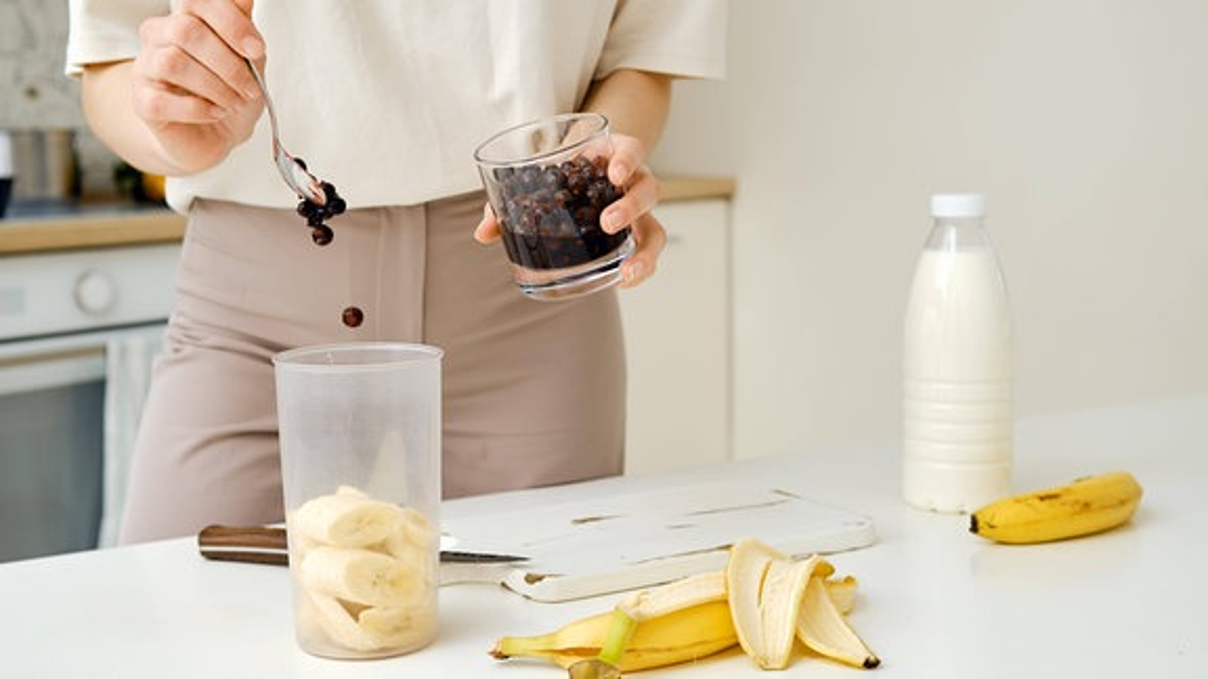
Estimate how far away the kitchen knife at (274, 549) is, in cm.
172.0
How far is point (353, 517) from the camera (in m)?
1.505
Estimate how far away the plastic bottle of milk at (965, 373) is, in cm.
189.0
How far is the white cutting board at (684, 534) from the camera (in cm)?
176.7
